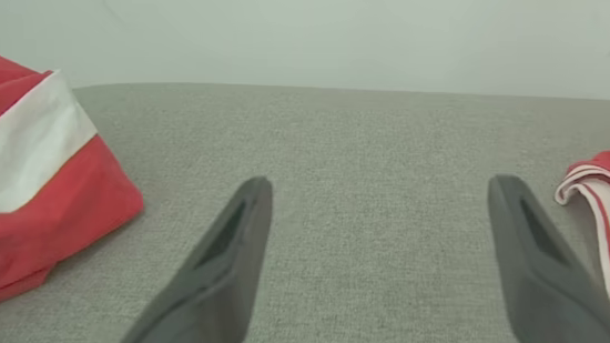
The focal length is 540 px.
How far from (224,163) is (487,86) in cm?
40.4

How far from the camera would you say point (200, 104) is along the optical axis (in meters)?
0.467

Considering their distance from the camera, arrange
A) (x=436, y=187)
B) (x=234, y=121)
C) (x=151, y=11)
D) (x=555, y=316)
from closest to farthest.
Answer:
(x=555, y=316) < (x=436, y=187) < (x=234, y=121) < (x=151, y=11)

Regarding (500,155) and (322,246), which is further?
(500,155)

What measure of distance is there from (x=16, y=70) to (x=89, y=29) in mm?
394

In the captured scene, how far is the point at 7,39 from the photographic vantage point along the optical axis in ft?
2.312

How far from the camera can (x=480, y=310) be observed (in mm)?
247

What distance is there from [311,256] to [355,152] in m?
0.111

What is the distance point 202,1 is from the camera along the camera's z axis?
64.9 centimetres

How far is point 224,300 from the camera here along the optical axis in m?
0.086

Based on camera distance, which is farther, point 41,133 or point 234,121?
point 234,121

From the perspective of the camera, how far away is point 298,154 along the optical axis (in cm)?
37.8

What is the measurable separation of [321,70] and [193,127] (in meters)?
0.277

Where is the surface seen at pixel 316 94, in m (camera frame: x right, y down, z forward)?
(0.011, -0.067, 0.473)

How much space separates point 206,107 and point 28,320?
0.238 meters

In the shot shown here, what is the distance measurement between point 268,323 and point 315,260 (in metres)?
0.046

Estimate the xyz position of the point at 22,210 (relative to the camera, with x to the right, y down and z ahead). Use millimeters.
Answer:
(-131, 18, 268)

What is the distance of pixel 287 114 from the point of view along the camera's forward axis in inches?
17.12

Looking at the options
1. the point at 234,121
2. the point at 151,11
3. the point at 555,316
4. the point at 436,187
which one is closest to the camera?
the point at 555,316

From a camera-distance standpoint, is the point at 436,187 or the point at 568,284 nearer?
the point at 568,284

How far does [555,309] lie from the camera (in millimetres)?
73

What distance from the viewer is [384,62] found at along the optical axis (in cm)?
65.3

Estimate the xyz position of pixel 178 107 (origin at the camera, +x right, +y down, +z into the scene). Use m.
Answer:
(-0.104, -0.054, 0.468)
